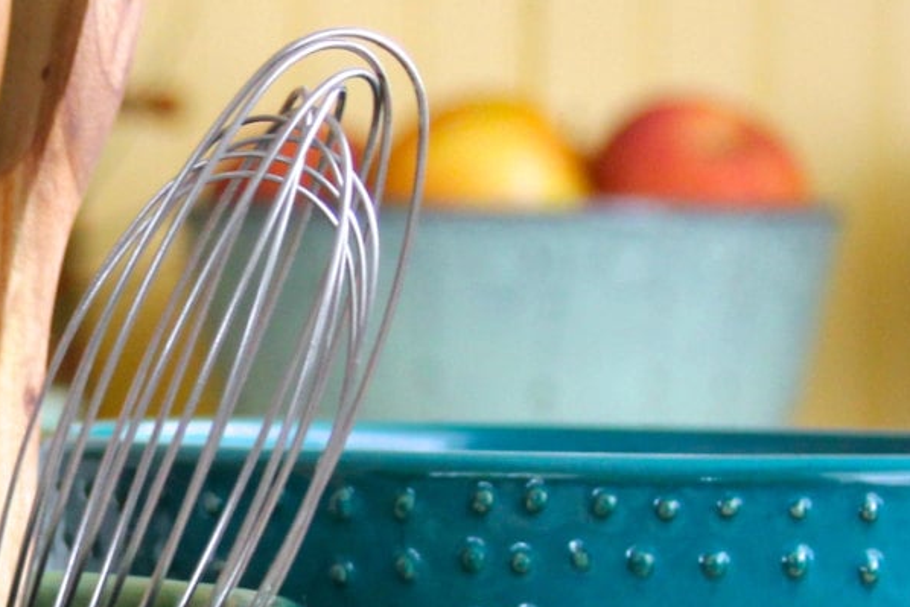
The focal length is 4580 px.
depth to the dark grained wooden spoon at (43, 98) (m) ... 0.75
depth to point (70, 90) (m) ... 0.74
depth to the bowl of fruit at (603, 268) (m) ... 1.82
